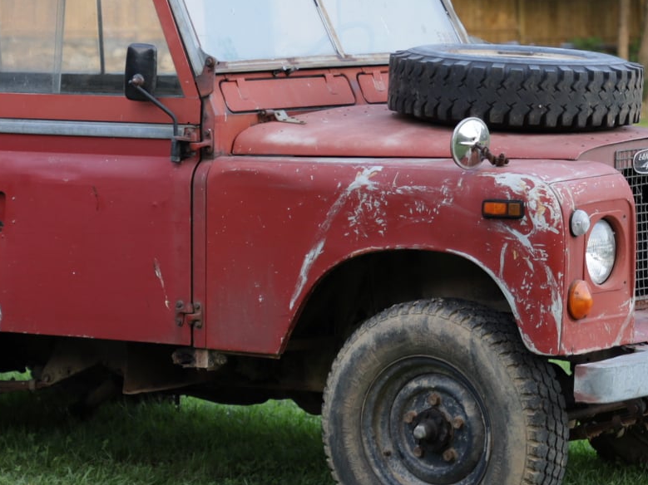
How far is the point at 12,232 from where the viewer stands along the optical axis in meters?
7.33

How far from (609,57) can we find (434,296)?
1083mm

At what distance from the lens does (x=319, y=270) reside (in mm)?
6709

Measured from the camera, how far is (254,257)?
6.85 m

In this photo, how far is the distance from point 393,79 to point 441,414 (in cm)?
126

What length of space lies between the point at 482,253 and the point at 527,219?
0.20m

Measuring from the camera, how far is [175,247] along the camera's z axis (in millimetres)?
7004

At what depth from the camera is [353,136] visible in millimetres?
6840

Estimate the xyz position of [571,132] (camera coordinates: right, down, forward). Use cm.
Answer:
(88, -39, 691)

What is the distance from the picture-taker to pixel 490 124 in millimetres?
6863

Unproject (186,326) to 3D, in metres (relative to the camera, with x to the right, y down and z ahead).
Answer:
(-0.50, 0.31, 7.04)

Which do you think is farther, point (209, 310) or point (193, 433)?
point (193, 433)

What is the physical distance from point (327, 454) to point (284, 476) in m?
0.85

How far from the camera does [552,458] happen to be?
649 cm

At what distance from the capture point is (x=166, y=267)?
7.03m

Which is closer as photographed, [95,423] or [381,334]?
[381,334]

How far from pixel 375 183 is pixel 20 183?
1508 mm

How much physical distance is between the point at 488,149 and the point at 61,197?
171 centimetres

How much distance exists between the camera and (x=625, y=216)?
6.48 meters

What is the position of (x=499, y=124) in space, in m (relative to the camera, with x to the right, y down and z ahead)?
(0.62, -0.42, 6.84)

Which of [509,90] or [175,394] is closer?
[509,90]
